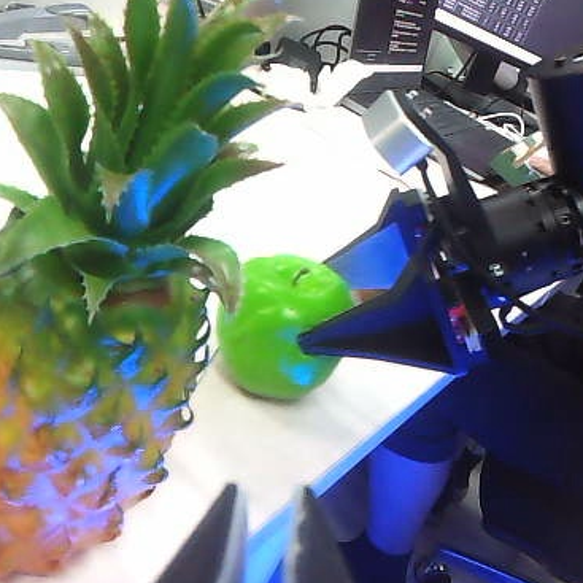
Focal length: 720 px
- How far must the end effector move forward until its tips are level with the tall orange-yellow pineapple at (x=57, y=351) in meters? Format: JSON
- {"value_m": 0.099}
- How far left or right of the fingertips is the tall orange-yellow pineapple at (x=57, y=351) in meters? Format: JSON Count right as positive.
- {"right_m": -0.074}
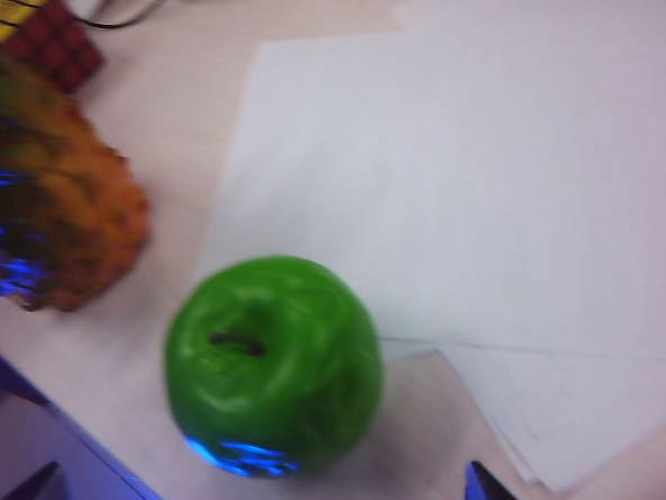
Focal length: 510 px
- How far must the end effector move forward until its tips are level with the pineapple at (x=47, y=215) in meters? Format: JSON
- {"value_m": 0.131}
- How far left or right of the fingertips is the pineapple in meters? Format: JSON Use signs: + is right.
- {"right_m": -0.105}
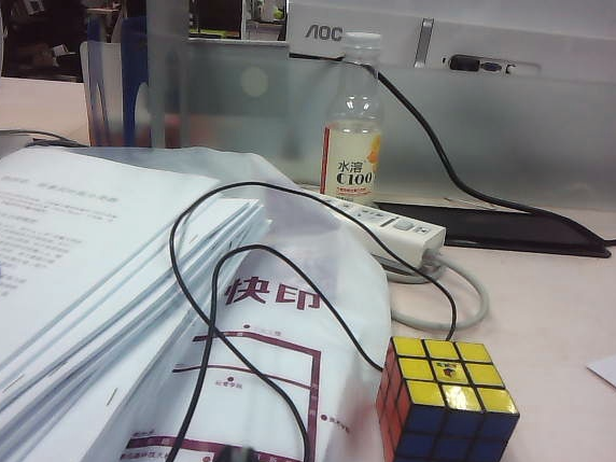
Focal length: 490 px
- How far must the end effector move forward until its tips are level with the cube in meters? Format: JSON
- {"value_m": 0.117}
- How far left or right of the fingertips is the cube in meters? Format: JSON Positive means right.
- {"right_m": 0.089}
